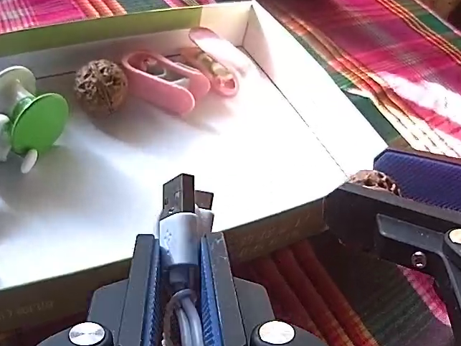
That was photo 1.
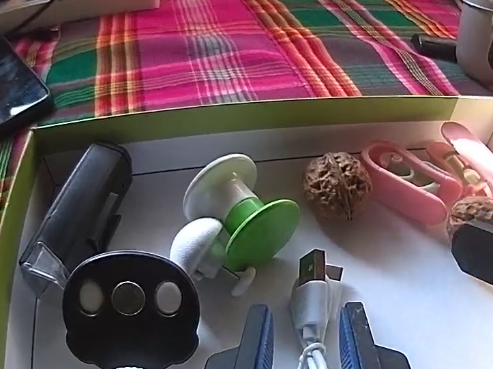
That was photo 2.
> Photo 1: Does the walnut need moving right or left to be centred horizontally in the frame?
right
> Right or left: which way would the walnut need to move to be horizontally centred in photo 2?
left
